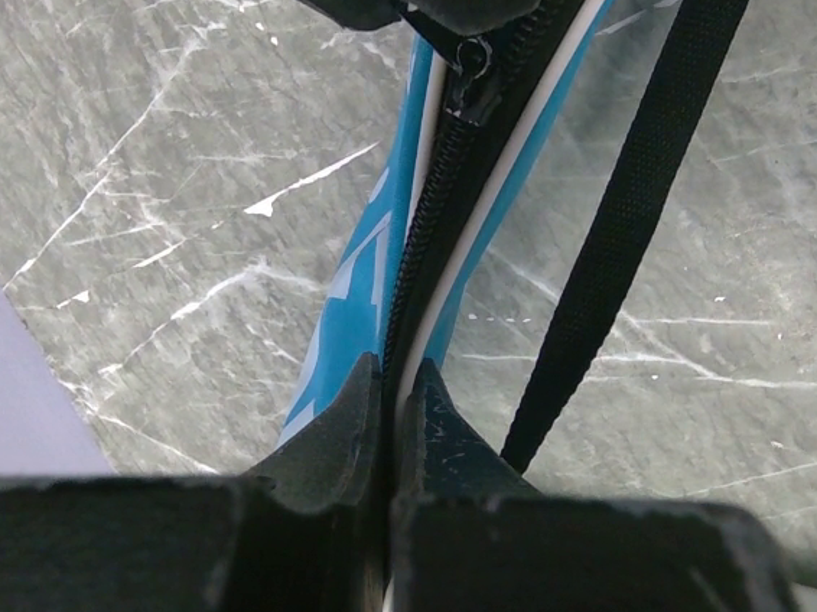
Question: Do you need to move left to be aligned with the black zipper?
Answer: no

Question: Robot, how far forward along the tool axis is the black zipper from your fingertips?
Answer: about 0.3 in

